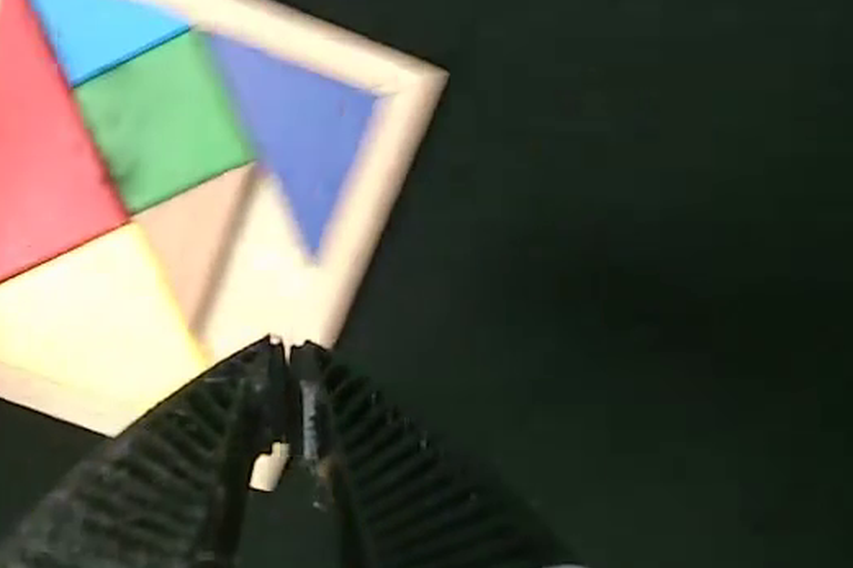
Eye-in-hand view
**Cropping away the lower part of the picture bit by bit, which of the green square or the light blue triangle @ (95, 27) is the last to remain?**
the light blue triangle

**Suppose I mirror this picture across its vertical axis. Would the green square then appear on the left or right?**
right

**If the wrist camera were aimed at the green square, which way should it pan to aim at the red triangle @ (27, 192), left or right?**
left

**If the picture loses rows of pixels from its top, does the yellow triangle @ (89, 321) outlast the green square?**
yes

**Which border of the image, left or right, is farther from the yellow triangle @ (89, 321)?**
right

